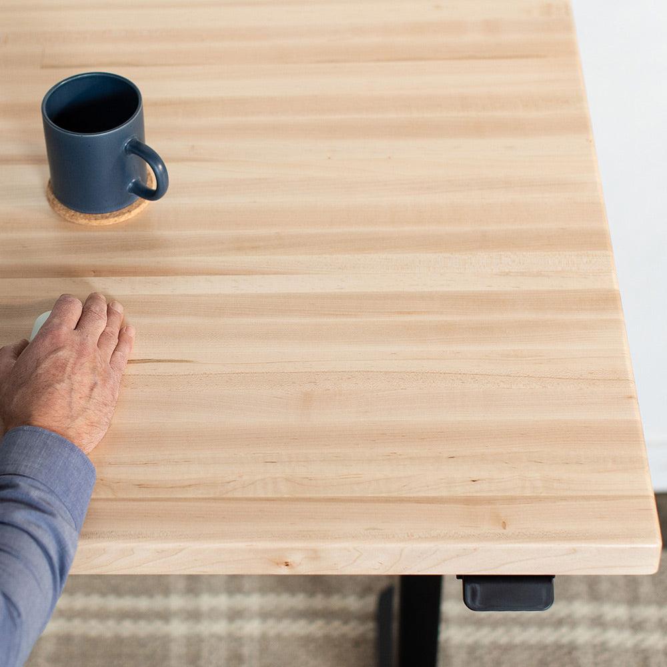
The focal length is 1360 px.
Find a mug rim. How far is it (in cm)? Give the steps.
Pixel: (87, 76)
Edge pixels: (41, 108), (141, 99)
Apparent size = sqrt((141 - 41)**2 + (108 - 99)**2) = 100 px
True size ~ 8.5 cm
Distance from the camera = focal length * true size / apparent size = 1360 * 8.5 / 100 = 115.6 cm
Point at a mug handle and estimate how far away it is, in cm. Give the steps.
Pixel: (153, 165)
Edge pixels: (135, 137), (157, 199)
Apparent size = sqrt((157 - 135)**2 + (199 - 137)**2) = 66 px
True size ~ 5.5 cm
Distance from the camera = focal length * true size / apparent size = 1360 * 5.5 / 66 = 113.3 cm
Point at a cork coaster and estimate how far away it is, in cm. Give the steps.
Pixel: (99, 216)
Edge pixels: (57, 212), (147, 204)
Apparent size = sqrt((147 - 57)**2 + (212 - 204)**2) = 90 px
True size ~ 8.0 cm
Distance from the camera = focal length * true size / apparent size = 1360 * 8.0 / 90 = 120.9 cm
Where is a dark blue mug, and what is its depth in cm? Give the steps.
Pixel: (99, 144)
Edge pixels: (77, 75), (119, 208)
Apparent size = sqrt((119 - 77)**2 + (208 - 75)**2) = 139 px
True size ~ 12.0 cm
Distance from the camera = focal length * true size / apparent size = 1360 * 12.0 / 139 = 117.4 cm
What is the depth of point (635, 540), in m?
1.02
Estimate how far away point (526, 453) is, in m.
1.06
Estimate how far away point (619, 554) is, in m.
1.02
